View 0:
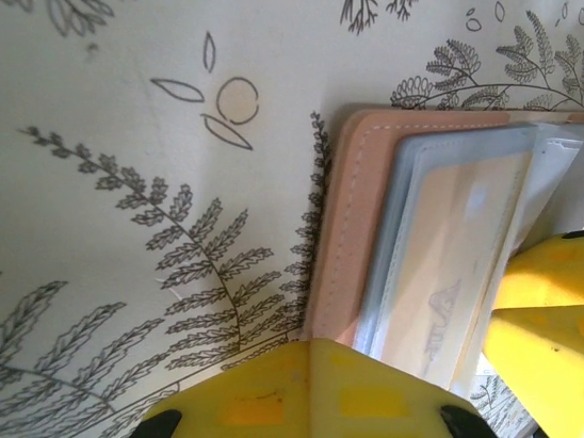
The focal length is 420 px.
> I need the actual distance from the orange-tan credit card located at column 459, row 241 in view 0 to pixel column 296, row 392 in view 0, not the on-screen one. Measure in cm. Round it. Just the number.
6
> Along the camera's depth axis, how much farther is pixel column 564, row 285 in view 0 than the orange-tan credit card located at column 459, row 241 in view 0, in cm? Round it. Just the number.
2
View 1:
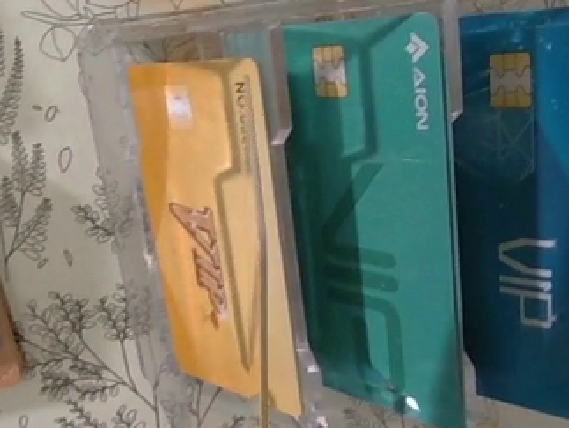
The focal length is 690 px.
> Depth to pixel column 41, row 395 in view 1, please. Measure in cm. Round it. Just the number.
21
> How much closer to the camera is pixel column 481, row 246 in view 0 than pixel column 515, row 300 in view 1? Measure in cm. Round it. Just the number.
3
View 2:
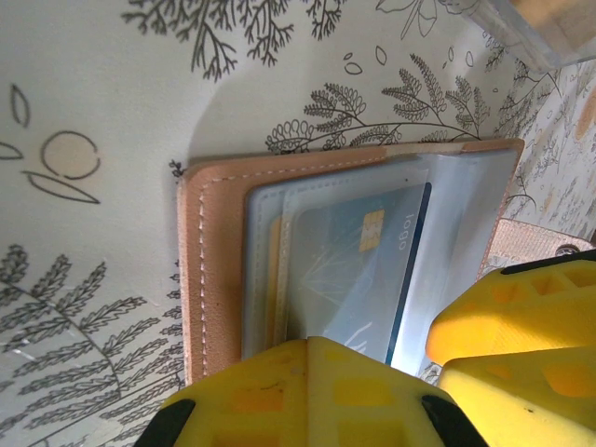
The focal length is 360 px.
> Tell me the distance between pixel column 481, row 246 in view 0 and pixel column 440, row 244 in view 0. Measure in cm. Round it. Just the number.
2
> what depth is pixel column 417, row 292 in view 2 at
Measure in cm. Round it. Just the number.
14
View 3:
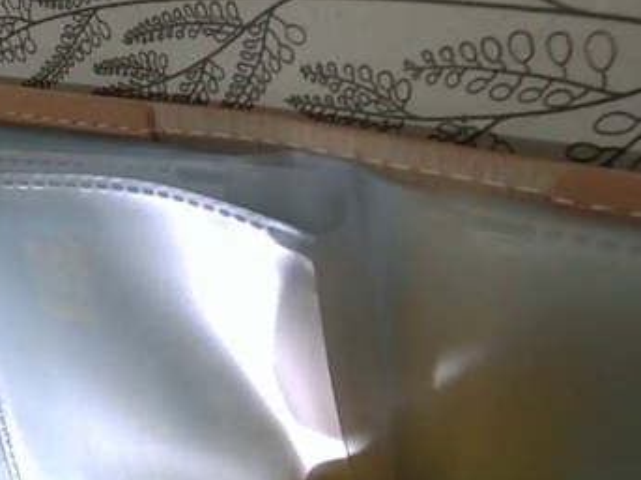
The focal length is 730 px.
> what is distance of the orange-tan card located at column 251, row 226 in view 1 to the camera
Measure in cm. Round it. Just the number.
15
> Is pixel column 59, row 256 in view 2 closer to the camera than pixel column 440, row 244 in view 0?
yes
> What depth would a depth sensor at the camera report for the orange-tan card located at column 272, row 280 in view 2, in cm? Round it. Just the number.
8
